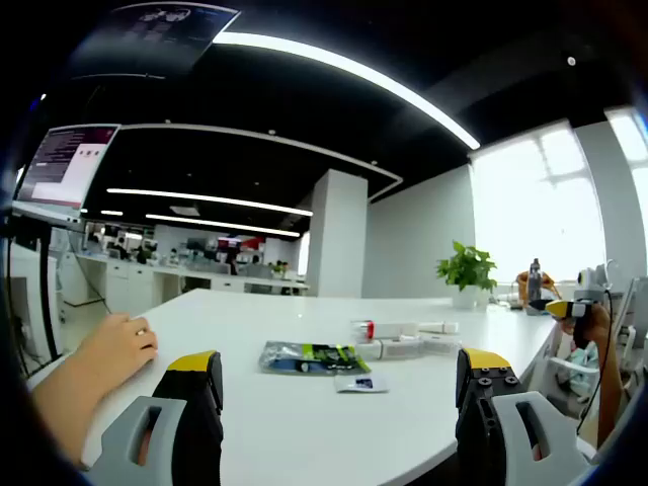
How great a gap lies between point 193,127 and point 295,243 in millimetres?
3830

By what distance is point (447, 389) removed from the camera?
0.20m

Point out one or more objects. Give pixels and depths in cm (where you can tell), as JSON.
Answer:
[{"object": "potted plant", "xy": [467, 271], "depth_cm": 96.9}, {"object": "white table", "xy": [304, 424], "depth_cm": 14.5}, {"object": "small blue-and-white packet", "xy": [361, 384], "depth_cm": 22.9}, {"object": "dark green sachet", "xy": [312, 356], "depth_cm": 30.9}, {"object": "dark bottle", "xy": [534, 284]}, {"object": "red-capped tube", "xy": [379, 330], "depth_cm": 44.9}]

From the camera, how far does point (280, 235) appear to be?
5.36 m

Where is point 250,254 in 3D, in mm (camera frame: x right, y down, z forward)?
(-2020, -36, 4905)

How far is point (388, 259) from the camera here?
384.2 cm

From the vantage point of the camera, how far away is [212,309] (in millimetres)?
559

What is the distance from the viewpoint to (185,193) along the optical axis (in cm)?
391.9

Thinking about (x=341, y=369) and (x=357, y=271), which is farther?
(x=357, y=271)

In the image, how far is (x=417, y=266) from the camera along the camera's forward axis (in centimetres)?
313.7

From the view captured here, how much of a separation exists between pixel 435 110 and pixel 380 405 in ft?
7.69

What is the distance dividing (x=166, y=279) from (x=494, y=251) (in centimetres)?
407.3

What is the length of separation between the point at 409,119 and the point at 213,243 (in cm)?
495.2

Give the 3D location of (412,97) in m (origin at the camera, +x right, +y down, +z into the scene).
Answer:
(0.730, -1.482, 1.508)

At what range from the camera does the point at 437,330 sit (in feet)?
1.60

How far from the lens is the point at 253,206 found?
4796mm

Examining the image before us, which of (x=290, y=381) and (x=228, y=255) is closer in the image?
(x=290, y=381)

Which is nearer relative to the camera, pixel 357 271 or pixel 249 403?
pixel 249 403
